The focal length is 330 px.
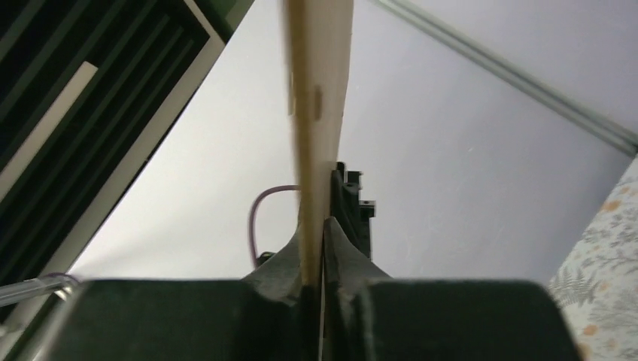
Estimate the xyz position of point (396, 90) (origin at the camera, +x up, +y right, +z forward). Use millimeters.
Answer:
(224, 177, 778)

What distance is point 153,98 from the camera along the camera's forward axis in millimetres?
2292

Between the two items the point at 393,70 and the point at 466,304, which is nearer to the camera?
the point at 466,304

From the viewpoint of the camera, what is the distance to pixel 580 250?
0.643 metres

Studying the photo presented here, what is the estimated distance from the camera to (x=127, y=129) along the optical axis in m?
2.267

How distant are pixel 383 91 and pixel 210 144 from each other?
446 mm

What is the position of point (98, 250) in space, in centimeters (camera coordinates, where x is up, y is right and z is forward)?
(-16.9, -57.2, 82.6)

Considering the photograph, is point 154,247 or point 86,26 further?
point 86,26

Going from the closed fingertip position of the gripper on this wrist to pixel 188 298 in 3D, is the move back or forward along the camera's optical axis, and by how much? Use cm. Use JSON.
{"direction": "back", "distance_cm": 11.6}

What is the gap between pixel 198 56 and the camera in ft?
7.726

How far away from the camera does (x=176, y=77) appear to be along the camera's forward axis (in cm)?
234.5

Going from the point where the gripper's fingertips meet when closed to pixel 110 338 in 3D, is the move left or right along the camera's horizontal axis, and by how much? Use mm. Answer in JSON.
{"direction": "left", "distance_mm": 19}

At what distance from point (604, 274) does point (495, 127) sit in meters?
0.358

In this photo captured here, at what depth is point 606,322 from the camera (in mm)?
499

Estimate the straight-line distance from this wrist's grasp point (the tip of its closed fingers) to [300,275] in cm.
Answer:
6.7

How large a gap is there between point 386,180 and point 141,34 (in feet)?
6.740

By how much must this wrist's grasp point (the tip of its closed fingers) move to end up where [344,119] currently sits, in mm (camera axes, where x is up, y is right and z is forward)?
(175, 56, 634)

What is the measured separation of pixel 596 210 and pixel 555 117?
228mm

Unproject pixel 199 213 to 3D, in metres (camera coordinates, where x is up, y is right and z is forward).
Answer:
(-0.072, -0.304, 0.805)

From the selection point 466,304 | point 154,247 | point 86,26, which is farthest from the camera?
point 86,26

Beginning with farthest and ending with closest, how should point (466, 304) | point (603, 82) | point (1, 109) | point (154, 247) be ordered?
point (1, 109) > point (154, 247) > point (603, 82) > point (466, 304)

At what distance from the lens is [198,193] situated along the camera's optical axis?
809 mm

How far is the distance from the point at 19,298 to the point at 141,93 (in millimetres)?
1873

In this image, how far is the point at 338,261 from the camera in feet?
0.299

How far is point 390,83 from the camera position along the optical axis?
2.559ft

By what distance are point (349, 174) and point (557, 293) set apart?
1.745 feet
